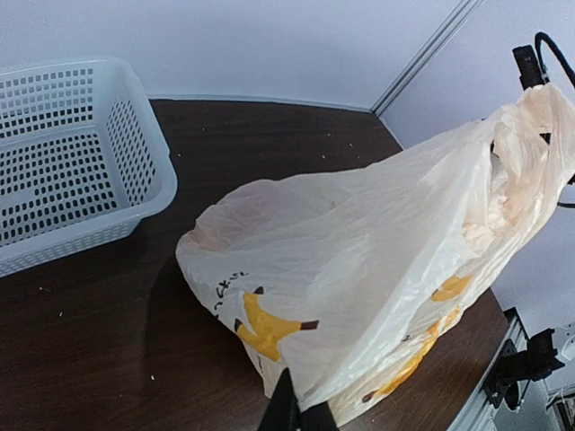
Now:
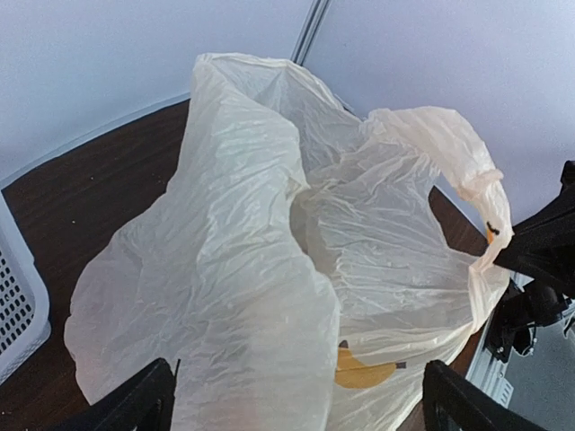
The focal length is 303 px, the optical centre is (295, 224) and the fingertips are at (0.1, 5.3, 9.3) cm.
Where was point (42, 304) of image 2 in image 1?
[170, 188]
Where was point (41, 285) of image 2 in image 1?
[173, 173]
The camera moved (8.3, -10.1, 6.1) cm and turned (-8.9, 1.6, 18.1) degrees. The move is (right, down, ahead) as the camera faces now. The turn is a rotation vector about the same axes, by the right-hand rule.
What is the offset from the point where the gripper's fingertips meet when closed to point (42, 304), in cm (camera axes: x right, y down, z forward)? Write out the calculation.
In image 1: (170, 188)
Lens distortion: too large to triangulate
Depth by eye ≈ 18.9 cm
Right of the camera ≈ -21.5 cm
Down from the camera ≈ 6.8 cm
From the fingertips = (right, down, depth) - fingertips = (-21.5, 6.8, 18.9) - (0.1, 5.3, 9.3) = (-21.6, 1.5, 9.6) cm
Between the fingers? no
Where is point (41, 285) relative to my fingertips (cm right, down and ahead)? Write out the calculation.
In image 1: (173, 173)
Lens distortion: too large to triangulate
Depth by eye ≈ 19.6 cm
Right of the camera ≈ -22.1 cm
Down from the camera ≈ 5.3 cm
From the fingertips = (right, down, depth) - fingertips = (-22.1, 5.3, 19.6) - (0.1, 5.3, 9.3) = (-22.2, 0.0, 10.3) cm
Between the fingers? no
